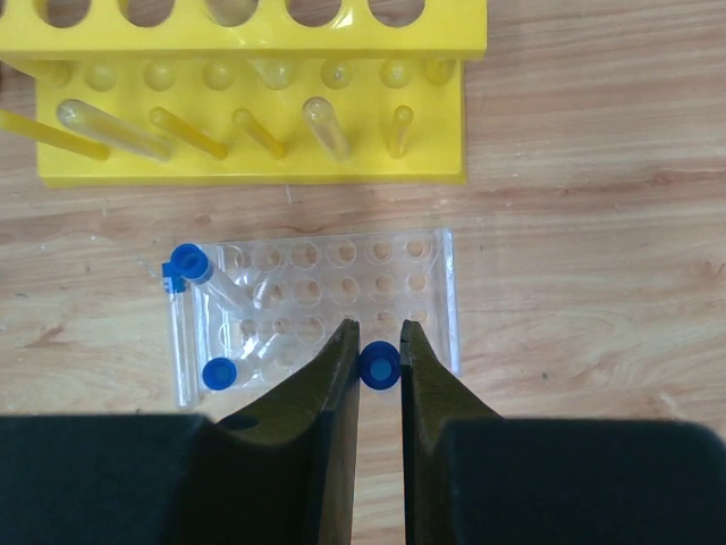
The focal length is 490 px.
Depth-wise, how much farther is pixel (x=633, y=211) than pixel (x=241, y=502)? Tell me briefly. Pixel (x=633, y=211) sits 22.0 cm further back.
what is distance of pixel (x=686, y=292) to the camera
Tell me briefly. The depth is 26.6 cm.
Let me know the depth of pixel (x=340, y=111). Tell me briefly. I'd say 26.4 cm.
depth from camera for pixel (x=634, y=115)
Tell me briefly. 26.5 cm, roughly.
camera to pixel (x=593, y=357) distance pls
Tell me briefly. 27.1 cm.
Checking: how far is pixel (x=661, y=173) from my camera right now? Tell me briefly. Approximately 26.5 cm.
